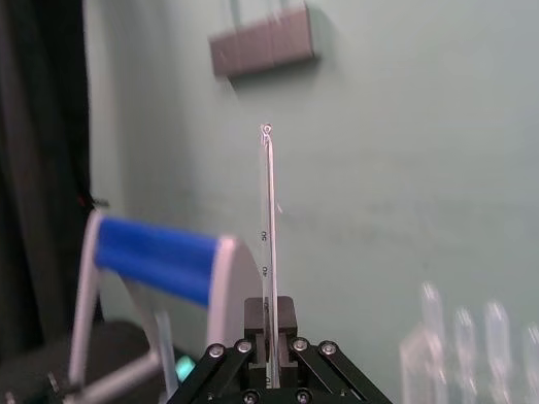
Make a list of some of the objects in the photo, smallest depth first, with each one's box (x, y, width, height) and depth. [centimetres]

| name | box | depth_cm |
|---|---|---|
| clear plastic pipette | [485, 302, 27, 102] | 29.8 |
| clear plastic pipette | [454, 308, 22, 96] | 31.6 |
| clear plastic pipette | [422, 282, 26, 122] | 32.3 |
| brown wall socket box | [209, 4, 106, 73] | 73.4 |

